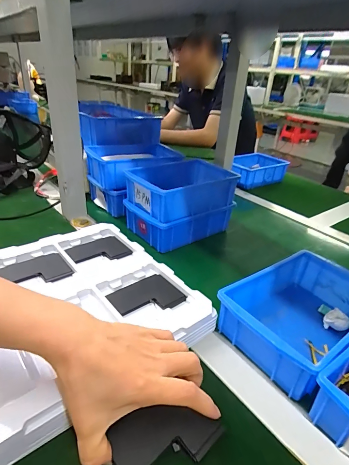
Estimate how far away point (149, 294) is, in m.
0.394
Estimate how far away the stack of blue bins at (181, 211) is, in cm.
60.2
